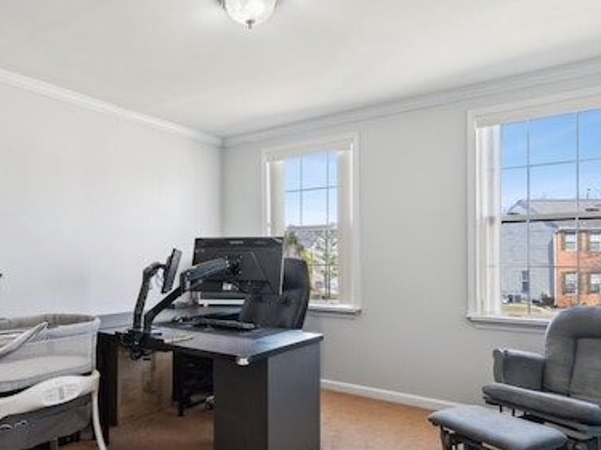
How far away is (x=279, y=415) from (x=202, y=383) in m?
1.60

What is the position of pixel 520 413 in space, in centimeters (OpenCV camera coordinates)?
(138, 123, 327)

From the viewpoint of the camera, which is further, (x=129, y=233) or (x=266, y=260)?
(x=129, y=233)

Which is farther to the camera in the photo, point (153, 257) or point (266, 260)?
point (153, 257)

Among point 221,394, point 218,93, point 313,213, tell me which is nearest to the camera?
point 221,394

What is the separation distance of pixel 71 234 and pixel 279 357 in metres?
2.05

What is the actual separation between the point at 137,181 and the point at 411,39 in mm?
2486

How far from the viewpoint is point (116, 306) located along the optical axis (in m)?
3.85

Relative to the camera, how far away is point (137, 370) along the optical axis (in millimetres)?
3433

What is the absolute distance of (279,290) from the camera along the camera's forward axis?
9.04 feet

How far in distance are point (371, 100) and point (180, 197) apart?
1989 millimetres

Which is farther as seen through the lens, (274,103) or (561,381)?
(274,103)

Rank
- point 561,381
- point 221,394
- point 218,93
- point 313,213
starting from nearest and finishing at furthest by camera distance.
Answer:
point 221,394 → point 561,381 → point 218,93 → point 313,213

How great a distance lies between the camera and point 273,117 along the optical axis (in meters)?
4.55

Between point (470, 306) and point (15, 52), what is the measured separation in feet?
12.1

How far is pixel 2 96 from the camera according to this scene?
305cm

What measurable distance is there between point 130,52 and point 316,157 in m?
2.23

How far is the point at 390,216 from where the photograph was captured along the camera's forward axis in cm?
425

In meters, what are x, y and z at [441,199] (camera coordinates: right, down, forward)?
(1.09, -0.20, 4.05)

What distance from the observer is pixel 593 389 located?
3.08m

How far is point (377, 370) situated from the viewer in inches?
165

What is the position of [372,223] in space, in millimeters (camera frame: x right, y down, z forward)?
(597, -6, 4325)

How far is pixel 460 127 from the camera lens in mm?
4018
